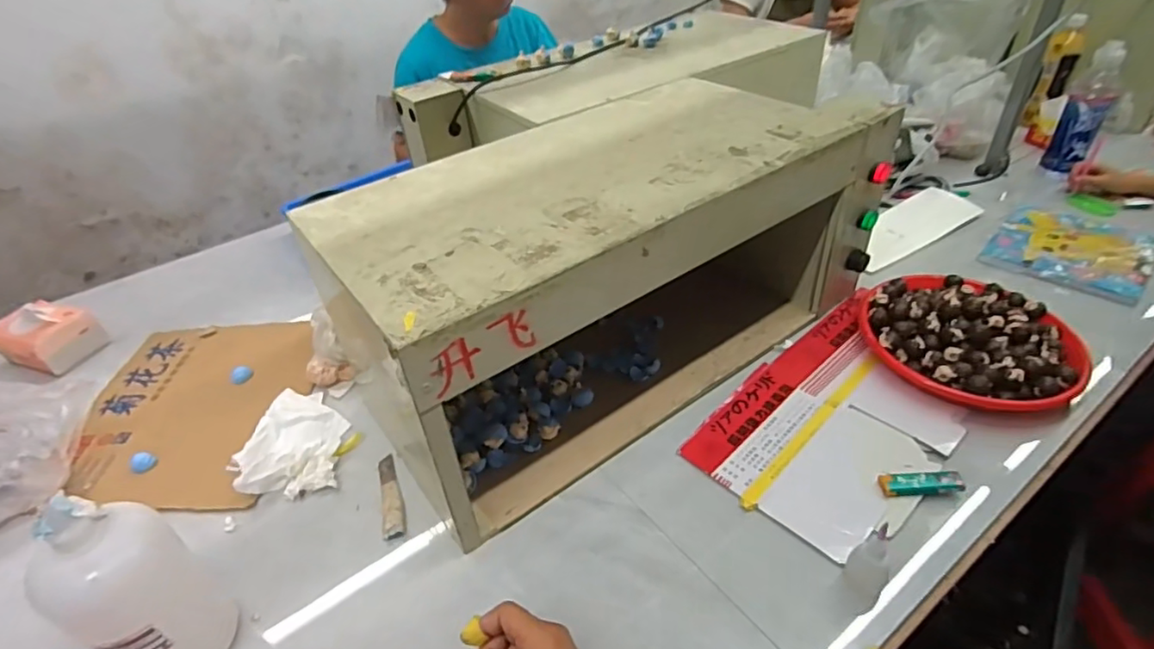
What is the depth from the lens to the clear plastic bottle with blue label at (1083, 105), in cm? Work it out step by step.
Edge pixels: (1123, 41), (1052, 171)
Actual size across the view ≈ 26.2 cm
Apparent size = sqrt((1123 - 1052)^2 + (171 - 41)^2) = 148 px
Focal length ≈ 600 px
Distance = focal length * actual size / apparent size = 600 * 26.2 / 148 = 106.2 cm
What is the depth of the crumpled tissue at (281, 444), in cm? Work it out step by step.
Edge pixels: (230, 457), (337, 457)
Actual size across the view ≈ 13.1 cm
Apparent size = 337 - 230 = 107 px
Distance = focal length * actual size / apparent size = 600 * 13.1 / 107 = 73.5 cm
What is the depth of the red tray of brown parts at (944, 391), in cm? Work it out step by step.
Edge pixels: (860, 306), (1084, 389)
Actual size across the view ≈ 30.5 cm
Apparent size = sqrt((1084 - 860)^2 + (389 - 306)^2) = 239 px
Distance = focal length * actual size / apparent size = 600 * 30.5 / 239 = 76.6 cm
